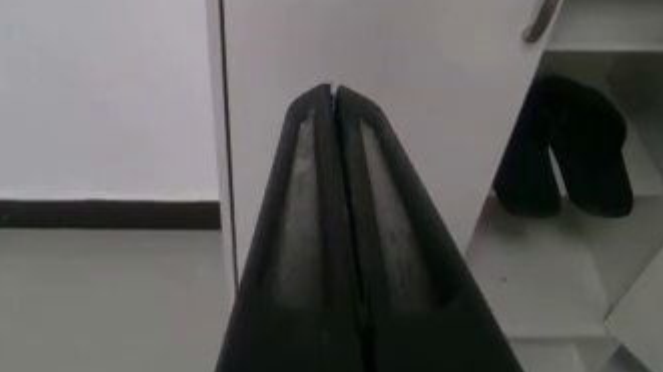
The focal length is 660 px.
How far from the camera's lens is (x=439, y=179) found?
0.593 meters

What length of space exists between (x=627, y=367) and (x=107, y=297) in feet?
2.524

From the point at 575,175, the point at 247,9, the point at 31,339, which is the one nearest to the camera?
the point at 247,9

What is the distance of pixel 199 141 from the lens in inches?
36.09

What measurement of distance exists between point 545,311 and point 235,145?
54.6 cm

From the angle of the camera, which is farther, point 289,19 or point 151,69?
point 151,69

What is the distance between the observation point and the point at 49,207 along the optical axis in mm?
996

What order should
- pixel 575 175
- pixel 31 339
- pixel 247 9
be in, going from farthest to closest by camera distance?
pixel 31 339
pixel 575 175
pixel 247 9

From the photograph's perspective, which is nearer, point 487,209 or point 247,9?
point 247,9

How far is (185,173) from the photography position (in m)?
0.971

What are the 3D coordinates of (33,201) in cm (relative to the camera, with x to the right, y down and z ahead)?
(-46.2, 2.3, 98.7)

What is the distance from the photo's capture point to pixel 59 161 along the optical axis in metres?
0.929

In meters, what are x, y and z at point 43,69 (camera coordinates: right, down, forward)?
(-0.366, -0.149, 0.799)

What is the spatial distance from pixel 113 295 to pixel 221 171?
53.2cm

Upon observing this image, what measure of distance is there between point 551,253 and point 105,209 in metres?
0.661

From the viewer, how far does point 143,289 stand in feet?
3.257

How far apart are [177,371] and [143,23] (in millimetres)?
484

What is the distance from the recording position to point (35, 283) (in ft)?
3.225

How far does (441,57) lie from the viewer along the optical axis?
0.480 metres

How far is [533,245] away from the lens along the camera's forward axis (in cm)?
94.7

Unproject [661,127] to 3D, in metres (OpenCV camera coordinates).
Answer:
(0.369, -0.068, 0.765)

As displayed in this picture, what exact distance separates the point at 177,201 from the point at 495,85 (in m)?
0.624

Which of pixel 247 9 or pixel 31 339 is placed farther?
pixel 31 339
